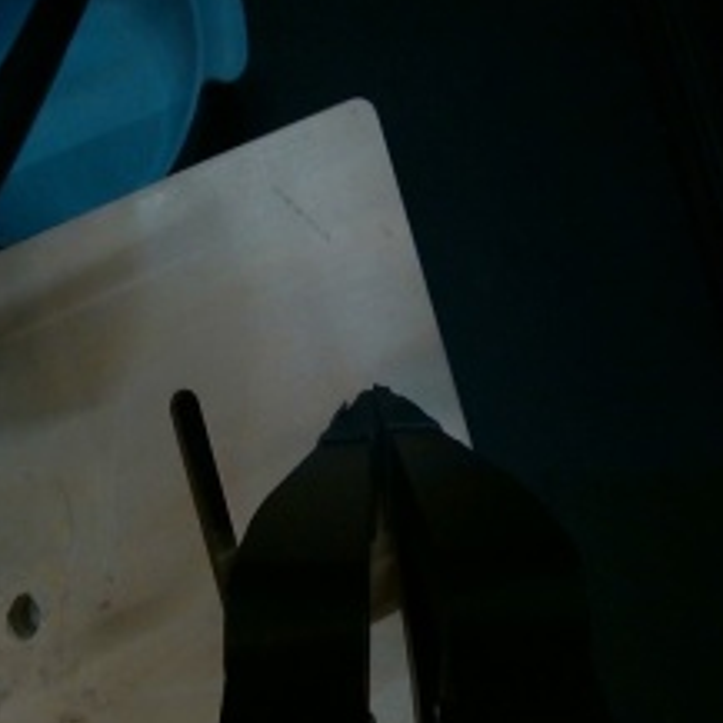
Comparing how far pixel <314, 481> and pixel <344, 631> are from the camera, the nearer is pixel <344, 631>.
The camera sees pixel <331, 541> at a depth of 8.0 centimeters.
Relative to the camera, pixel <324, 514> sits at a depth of 8.6 centimeters.
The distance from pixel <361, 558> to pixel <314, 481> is 2.1 centimeters.
